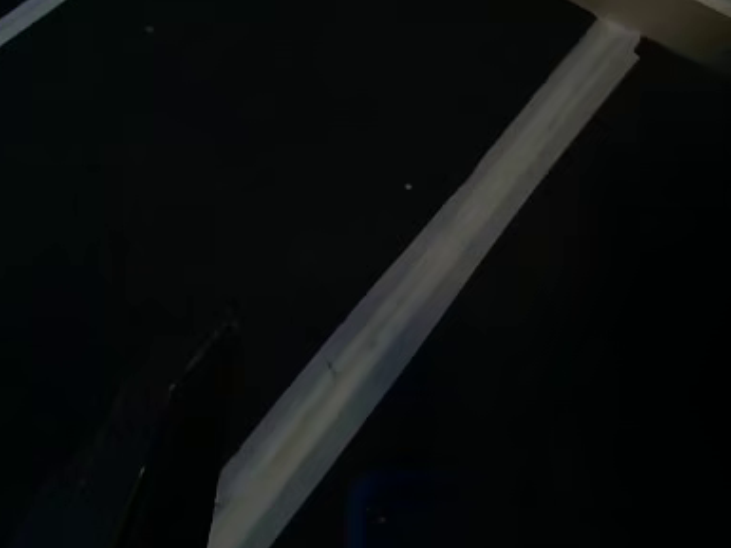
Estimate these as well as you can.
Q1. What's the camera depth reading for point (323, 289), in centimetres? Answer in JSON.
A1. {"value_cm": 73.7}

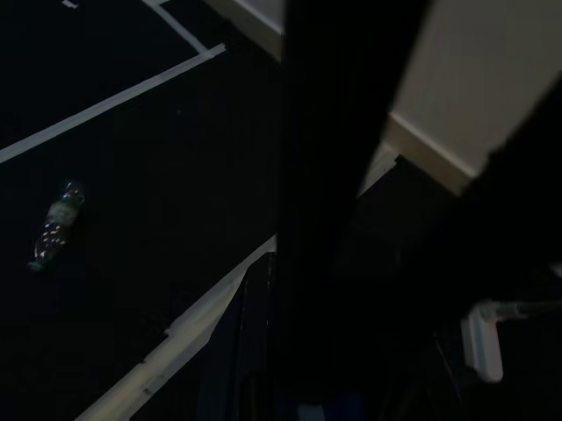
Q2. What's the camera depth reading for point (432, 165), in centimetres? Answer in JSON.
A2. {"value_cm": 87.1}

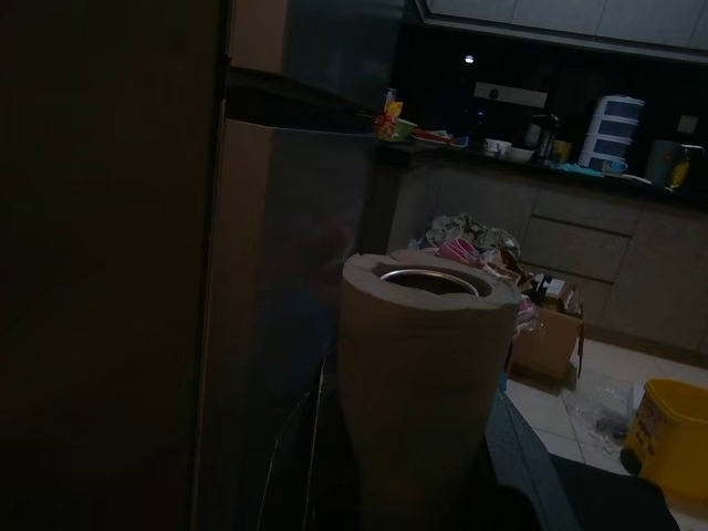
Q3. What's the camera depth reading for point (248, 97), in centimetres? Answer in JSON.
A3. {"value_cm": 39.2}

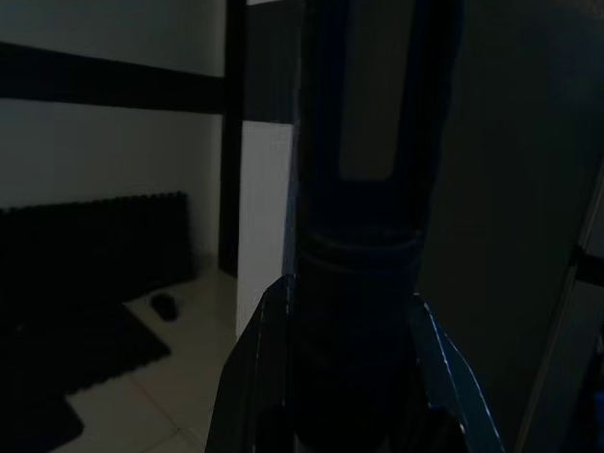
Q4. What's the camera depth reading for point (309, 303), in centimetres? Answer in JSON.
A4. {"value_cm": 6.7}

